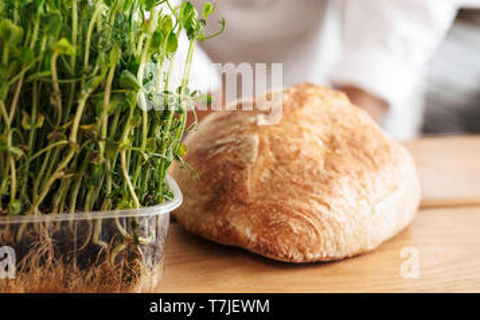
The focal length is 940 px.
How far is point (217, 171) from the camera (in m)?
0.85
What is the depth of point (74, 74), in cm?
70.9
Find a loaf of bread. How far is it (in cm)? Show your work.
Pixel: (297, 180)
Endpoints: (174, 175), (418, 183)
Size in pixels = √((418 − 174)² + (183 − 175)²) = 244 px
True size ≈ 22.0 cm
Depth = focal length × true size ÷ size in pixels = 940 × 22.0 ÷ 244 = 84.8 cm
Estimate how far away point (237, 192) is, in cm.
82.8
